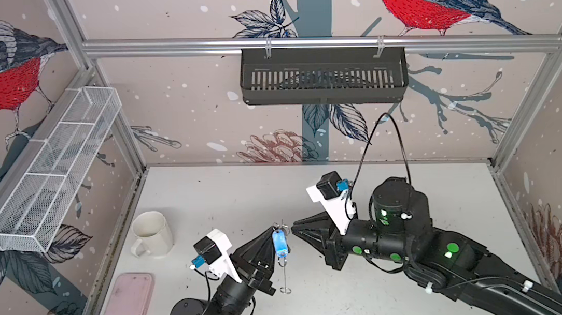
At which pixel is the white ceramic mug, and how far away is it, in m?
(150, 228), 1.009 m
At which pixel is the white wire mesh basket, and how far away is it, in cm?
(34, 210), 73.4 cm
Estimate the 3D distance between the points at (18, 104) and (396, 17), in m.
0.881
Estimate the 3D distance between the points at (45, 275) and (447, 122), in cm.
116.4
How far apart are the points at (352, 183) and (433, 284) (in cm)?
17.7
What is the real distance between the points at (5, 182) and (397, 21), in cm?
93.4
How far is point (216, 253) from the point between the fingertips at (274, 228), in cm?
12.1
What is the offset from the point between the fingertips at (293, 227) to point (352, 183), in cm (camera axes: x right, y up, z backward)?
8.8, 7.4, 10.0
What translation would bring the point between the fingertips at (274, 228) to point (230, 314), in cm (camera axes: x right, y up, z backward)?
-6.8, -13.8, 4.3
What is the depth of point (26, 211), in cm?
73.1
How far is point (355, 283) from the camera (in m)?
0.970
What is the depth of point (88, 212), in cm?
103.2
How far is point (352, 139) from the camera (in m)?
1.245
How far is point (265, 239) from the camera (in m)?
0.647
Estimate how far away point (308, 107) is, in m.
1.146
